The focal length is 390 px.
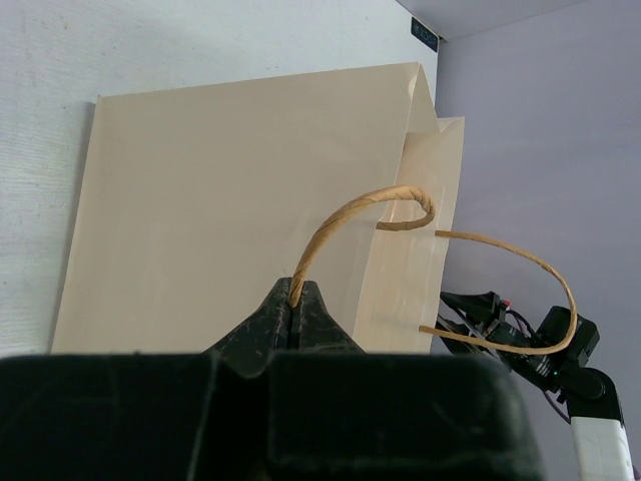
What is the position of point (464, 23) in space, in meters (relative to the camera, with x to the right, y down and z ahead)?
(0.314, -0.458, 0.807)

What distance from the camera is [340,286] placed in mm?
188

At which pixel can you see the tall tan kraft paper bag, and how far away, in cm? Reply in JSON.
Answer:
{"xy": [230, 200], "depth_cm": 24.9}

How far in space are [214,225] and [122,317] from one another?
0.384ft

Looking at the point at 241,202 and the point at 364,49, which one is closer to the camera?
the point at 241,202

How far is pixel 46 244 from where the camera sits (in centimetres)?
36.7

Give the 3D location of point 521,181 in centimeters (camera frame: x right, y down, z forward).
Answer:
(41.7, -12.5, 78.2)

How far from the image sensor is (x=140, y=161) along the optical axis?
0.315 metres

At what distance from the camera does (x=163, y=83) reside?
0.434m

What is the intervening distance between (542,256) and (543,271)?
0.029 meters

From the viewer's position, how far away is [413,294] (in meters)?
0.292

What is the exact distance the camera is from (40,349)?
370mm

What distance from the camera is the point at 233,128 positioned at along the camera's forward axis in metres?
0.257

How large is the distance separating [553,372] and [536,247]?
29.3 cm

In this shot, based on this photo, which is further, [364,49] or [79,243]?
[364,49]

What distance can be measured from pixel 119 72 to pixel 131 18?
2.34 inches

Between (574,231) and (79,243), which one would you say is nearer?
(79,243)

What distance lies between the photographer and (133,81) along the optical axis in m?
0.411
